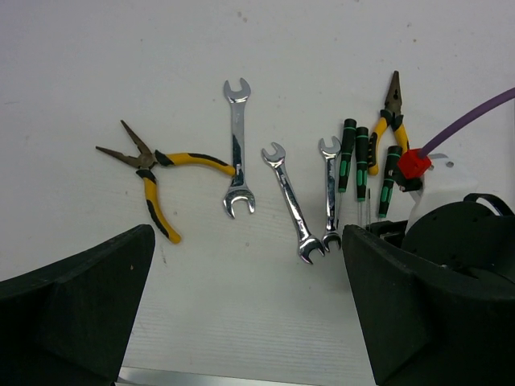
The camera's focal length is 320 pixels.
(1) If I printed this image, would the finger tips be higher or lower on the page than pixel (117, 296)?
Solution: In the image, the finger tips appear higher than pixel (117, 296).
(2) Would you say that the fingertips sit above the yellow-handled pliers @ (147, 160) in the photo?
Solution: No.
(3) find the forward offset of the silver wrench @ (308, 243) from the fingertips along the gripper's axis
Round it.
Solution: About 0.12 meters along the axis.
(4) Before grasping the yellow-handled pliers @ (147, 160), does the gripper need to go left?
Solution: Yes
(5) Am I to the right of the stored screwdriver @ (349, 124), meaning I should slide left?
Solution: No
